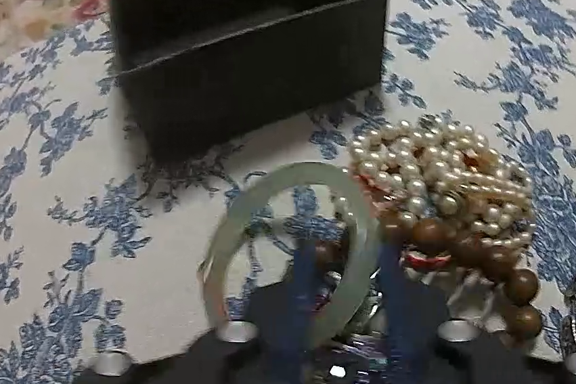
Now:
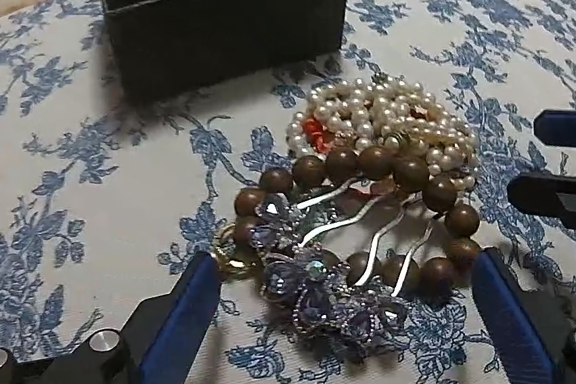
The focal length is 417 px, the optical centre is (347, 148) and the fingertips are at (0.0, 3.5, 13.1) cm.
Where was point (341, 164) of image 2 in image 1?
[394, 236]
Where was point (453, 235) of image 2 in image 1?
[513, 303]
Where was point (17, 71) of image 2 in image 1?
[33, 120]
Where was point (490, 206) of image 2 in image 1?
[548, 261]
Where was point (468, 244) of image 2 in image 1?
[528, 313]
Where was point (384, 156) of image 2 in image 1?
[440, 230]
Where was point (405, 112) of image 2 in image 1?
[459, 163]
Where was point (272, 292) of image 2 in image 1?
[329, 380]
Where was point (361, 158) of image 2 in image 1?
[415, 233]
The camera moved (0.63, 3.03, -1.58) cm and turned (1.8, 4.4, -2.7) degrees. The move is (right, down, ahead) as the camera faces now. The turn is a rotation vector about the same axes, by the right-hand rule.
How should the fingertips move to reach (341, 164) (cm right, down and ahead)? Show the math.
Match in image 1: (394, 236)
Lens distortion: small
With the camera's turn undone = (394, 236) rotated by (-1.8, -4.4, 2.7) degrees = (358, 251)
Disparity in y = 251 - 164 = 87 px
Pixels from centre = 251 - 148 = 103 px
Depth = (focal length * move down - pixels from centre * move ahead) / disparity = (417 * 3.03 - 103 * (-1.58)) / 87 = (1263.51 - (-162.74)) / 87 = 1426.25 / 87 = 16.4 cm
Right of the camera = (x - centre x) * depth / focal length = (341 - 347) * 16.4 / 417 = -0.2 cm
Down from the camera = (y - centre y) * depth / focal length = (164 - 148) * 16.4 / 417 = 0.6 cm
Offset = (right, down, depth) - fingertips = (-0.2, 0.6, 16.4) - (0.0, 3.5, 13.1) = (-0.2, -2.9, 3.3) cm
Between the fingers? no
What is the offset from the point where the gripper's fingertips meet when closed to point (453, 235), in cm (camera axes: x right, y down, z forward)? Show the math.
Match in image 1: (513, 303)
Lens distortion: too large to triangulate
Depth by eye ≈ 15.4 cm
Right of the camera ≈ 4.1 cm
Down from the camera ≈ 3.3 cm
Offset = (right, down, depth) - fingertips = (4.1, 3.3, 15.4) - (0.0, 3.5, 13.1) = (4.1, -0.2, 2.3) cm
Between the fingers? no
